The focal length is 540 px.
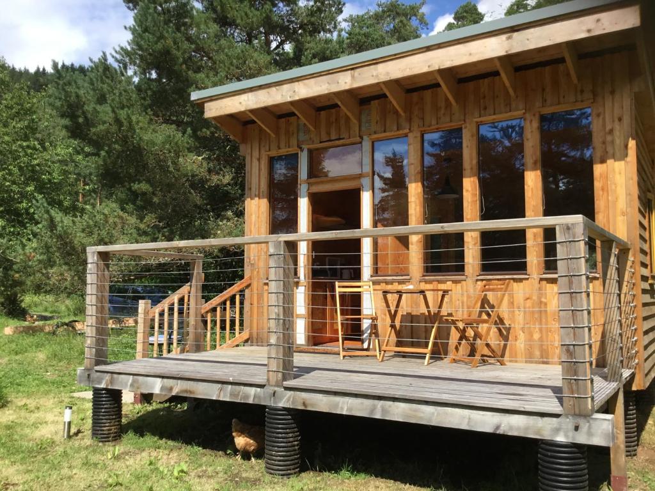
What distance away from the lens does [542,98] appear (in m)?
5.59

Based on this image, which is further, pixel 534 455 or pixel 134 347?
pixel 134 347

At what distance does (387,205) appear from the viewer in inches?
256

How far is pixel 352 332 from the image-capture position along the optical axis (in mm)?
8336

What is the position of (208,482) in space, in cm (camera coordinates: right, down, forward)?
(-92, 182, 418)

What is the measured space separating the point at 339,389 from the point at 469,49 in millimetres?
3528

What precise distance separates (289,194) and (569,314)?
462 centimetres

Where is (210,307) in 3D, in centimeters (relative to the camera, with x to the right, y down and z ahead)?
(-145, 77, 673)

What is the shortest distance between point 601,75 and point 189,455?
17.4 feet

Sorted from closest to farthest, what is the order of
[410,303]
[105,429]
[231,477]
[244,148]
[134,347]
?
[231,477] < [105,429] < [410,303] < [244,148] < [134,347]

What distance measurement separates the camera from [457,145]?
606 cm

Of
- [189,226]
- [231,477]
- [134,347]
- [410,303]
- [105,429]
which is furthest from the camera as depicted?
[189,226]

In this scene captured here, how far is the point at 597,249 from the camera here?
4.25m

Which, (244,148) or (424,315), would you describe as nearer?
(424,315)

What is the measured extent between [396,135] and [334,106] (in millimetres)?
989

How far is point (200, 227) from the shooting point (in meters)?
13.4

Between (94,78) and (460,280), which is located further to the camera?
(94,78)

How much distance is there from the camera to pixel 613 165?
5176 mm

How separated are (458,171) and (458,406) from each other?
3.12 m

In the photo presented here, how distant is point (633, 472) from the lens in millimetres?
4535

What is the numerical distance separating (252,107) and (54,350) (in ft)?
21.8

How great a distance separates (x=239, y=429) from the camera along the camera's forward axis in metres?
4.86

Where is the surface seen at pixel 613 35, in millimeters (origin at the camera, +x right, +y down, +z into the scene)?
(2633, -1932, 4996)
